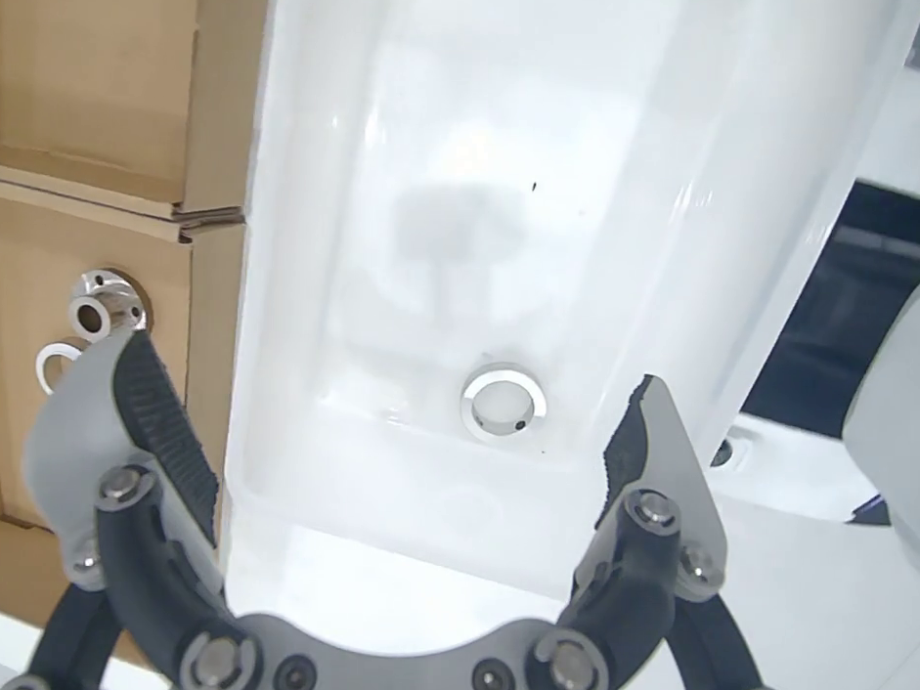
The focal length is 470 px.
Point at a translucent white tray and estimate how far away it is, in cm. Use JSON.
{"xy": [577, 83], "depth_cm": 22.6}
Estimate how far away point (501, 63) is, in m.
0.228
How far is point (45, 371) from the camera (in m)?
0.322
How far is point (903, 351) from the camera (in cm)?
26.3
